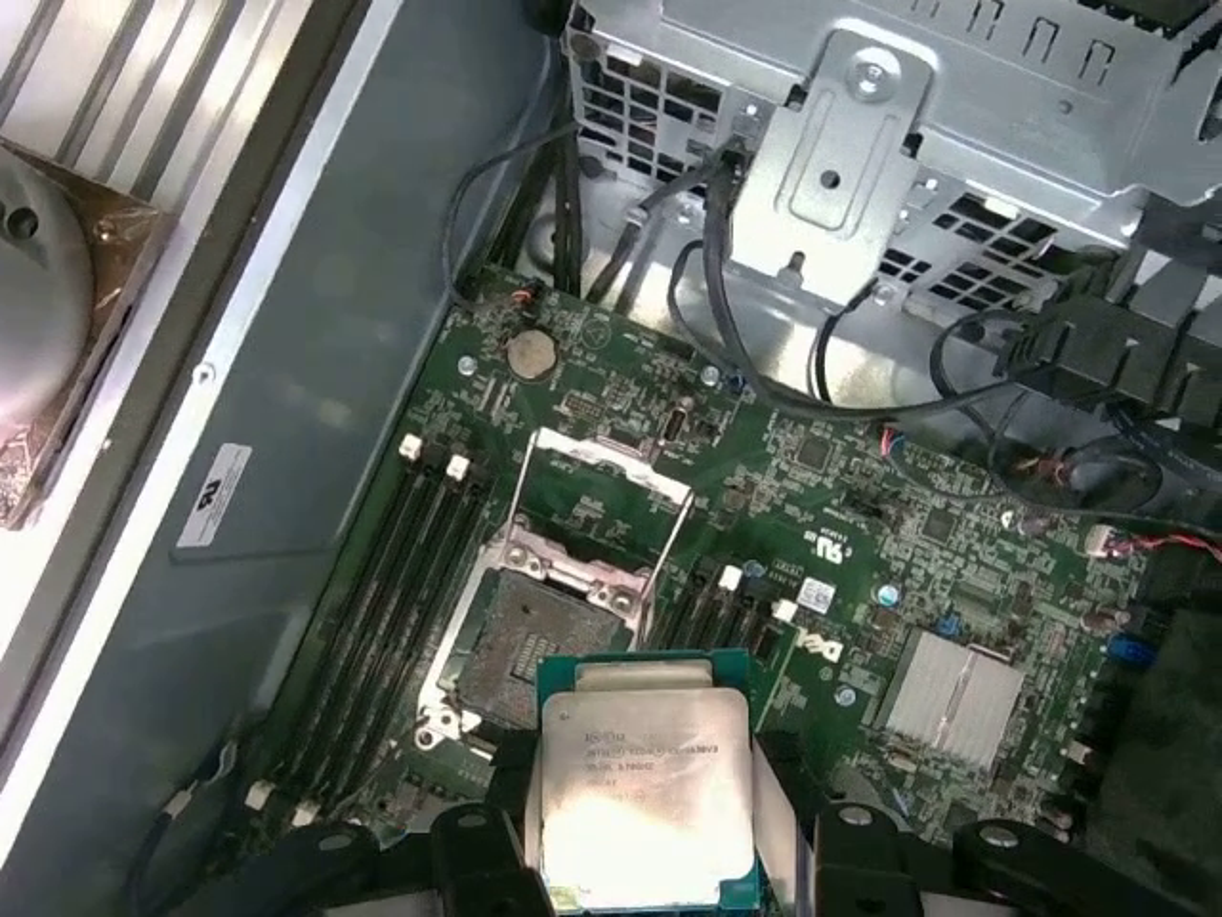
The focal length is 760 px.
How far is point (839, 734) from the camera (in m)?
0.303
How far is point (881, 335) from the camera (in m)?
0.328
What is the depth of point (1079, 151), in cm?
23.5
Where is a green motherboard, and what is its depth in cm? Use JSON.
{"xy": [863, 583], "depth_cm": 30.8}
